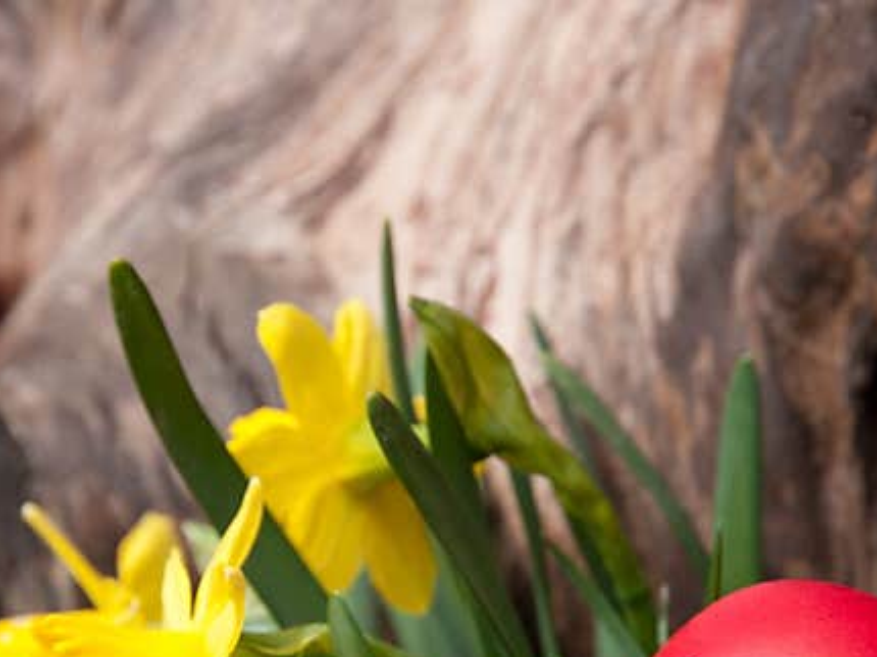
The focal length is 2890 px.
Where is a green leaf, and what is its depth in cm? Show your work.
Location: (204, 447)
Edges: (111, 268), (302, 619)
Span in the image = √((302 - 111)² + (619 - 268)²) = 400 px
Real span ≈ 4.2 cm
Depth = focal length × real span / span in the image = 2890 × 4.2 / 400 = 30.3 cm
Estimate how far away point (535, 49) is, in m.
0.39
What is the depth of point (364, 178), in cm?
39.9
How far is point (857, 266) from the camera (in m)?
0.33
